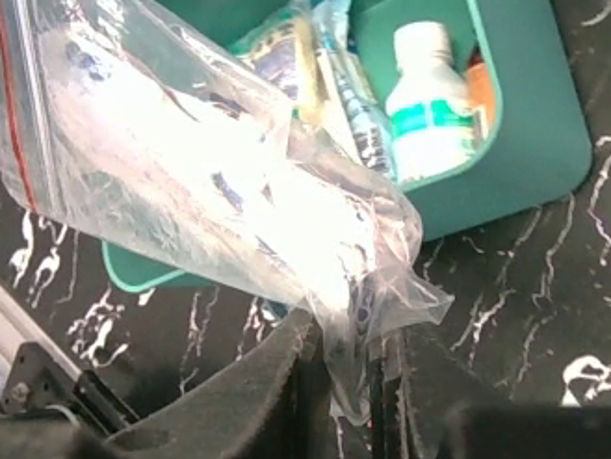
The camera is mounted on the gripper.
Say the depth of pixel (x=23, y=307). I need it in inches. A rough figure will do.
25 inches
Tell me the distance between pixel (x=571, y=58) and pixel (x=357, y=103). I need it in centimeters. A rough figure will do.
12 centimeters
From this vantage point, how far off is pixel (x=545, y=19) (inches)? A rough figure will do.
13 inches
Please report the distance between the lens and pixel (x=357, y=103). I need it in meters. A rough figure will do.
0.40 meters
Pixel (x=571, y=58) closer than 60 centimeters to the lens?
yes
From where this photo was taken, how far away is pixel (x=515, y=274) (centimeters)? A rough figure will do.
36 centimeters
